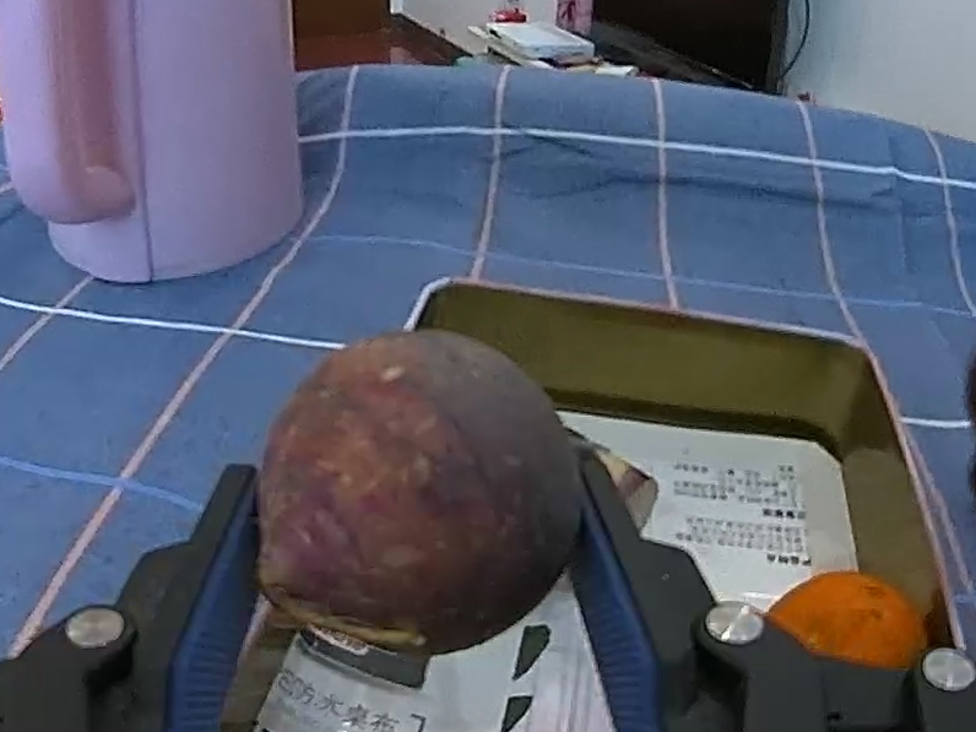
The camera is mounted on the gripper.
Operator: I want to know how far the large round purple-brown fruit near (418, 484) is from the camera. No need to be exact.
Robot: Around 9 cm.
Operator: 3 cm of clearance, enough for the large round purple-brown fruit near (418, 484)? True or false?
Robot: False.
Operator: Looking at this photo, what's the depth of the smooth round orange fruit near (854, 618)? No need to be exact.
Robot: Around 13 cm.
